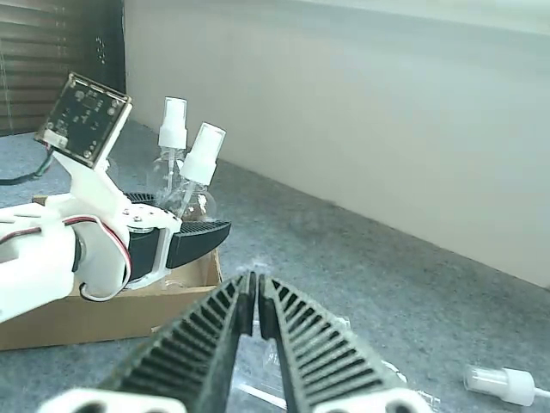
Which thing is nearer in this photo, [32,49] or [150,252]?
[150,252]

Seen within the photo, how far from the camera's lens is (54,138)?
7.24 inches

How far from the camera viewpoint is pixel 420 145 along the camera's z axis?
43.9 centimetres

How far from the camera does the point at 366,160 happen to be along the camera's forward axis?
482 millimetres

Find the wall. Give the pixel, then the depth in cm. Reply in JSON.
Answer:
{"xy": [387, 130], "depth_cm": 45.6}

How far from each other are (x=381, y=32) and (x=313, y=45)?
8.7 centimetres

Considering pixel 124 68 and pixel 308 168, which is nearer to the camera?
pixel 308 168

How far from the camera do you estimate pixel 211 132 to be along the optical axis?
10.38 inches

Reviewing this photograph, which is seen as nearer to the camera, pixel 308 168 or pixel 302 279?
pixel 302 279

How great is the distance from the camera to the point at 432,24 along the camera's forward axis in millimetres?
393

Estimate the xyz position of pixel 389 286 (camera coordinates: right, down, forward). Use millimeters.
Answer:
(101, 77, 375)

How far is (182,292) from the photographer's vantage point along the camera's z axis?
0.875ft

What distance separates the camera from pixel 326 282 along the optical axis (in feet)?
1.205

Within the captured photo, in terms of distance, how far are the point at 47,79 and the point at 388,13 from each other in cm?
53.1

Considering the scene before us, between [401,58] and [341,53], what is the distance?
0.240ft

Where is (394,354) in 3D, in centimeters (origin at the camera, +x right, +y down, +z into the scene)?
(8.3, 11.2, 29.8)

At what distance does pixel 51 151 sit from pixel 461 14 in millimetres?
356

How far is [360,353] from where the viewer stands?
0.296ft
